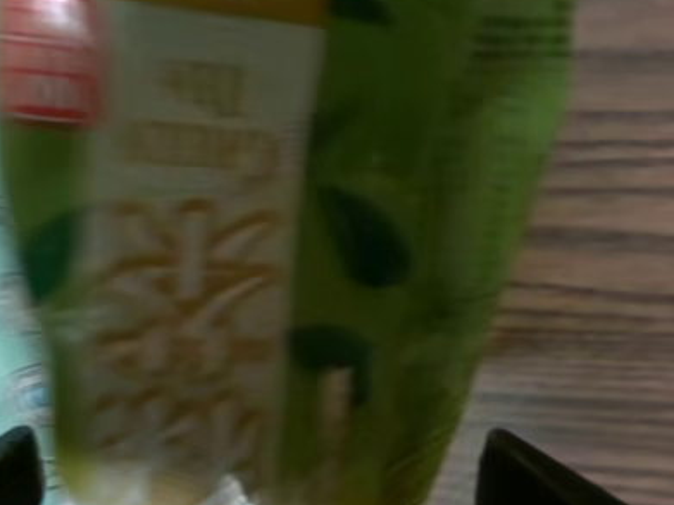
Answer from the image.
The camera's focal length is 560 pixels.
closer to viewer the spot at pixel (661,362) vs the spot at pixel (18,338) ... The spot at pixel (18,338)
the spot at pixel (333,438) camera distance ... 9 centimeters
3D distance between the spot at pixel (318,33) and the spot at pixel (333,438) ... 6 centimeters
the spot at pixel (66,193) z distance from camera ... 7 centimeters
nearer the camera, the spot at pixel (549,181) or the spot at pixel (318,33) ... The spot at pixel (318,33)
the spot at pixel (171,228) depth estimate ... 8 centimeters
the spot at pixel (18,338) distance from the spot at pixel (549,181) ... 10 centimeters
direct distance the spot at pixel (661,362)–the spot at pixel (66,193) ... 11 centimeters
